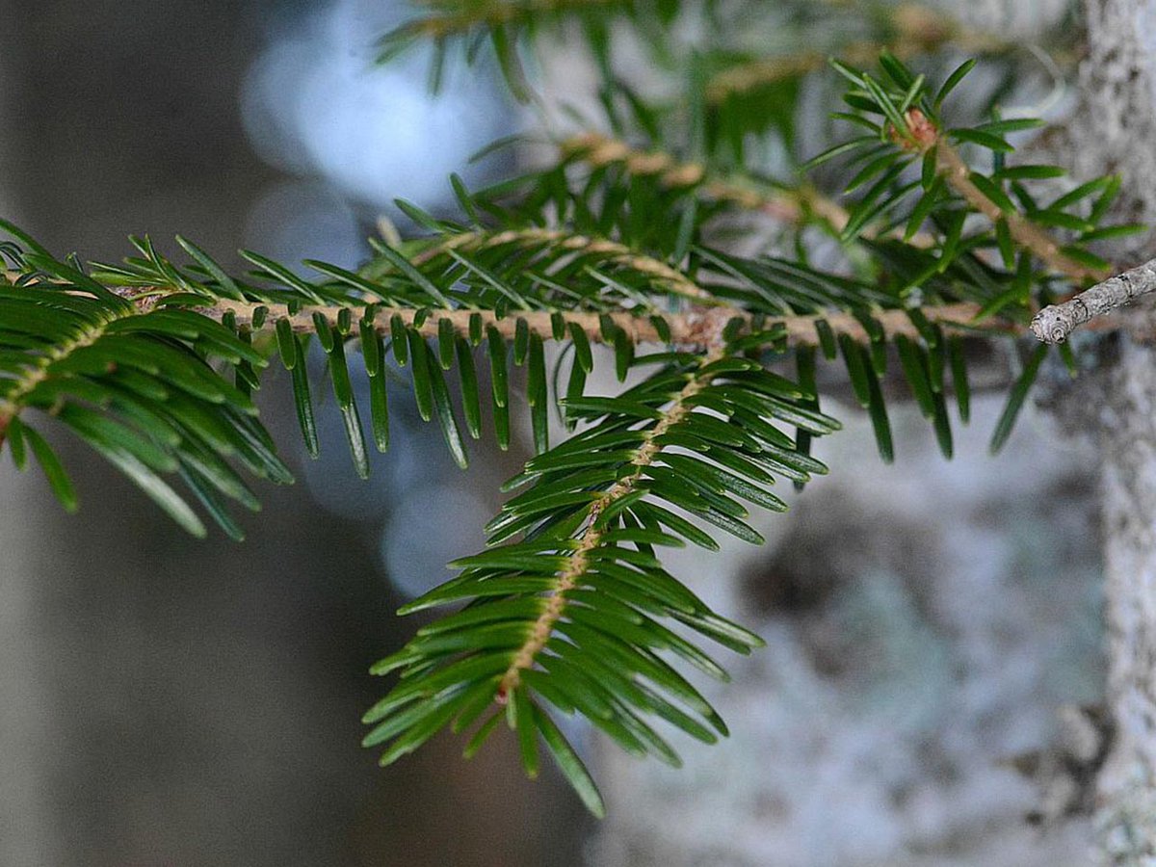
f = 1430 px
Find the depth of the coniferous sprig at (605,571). 20.0 centimetres
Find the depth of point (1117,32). 26.6 centimetres
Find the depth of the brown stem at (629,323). 25.2 centimetres
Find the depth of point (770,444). 22.3 centimetres
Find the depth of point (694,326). 25.6 centimetres
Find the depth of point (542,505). 21.3 centimetres
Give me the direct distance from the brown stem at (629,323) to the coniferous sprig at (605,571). 6.5 centimetres
